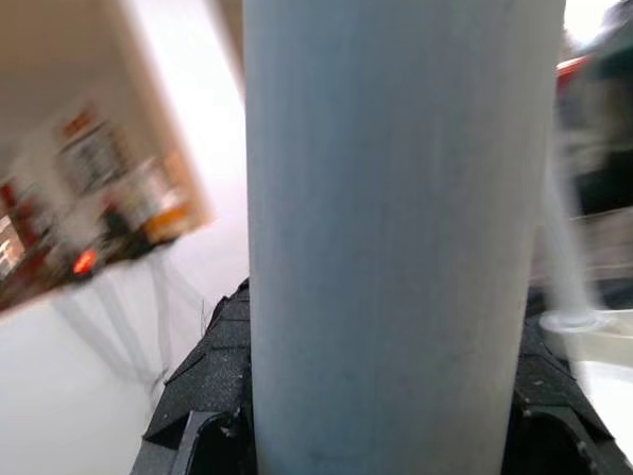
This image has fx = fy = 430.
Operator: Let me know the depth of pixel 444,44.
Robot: Approximately 5 cm
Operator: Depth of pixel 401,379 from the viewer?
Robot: Approximately 5 cm
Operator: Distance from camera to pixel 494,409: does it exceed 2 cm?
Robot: Yes
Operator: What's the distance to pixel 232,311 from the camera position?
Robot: Approximately 8 cm
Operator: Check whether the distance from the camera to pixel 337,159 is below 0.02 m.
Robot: No
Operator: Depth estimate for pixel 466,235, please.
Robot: Approximately 5 cm
